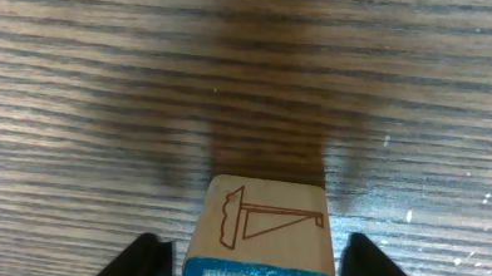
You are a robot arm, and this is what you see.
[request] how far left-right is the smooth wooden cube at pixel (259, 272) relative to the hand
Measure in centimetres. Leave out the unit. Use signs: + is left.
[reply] -0.4
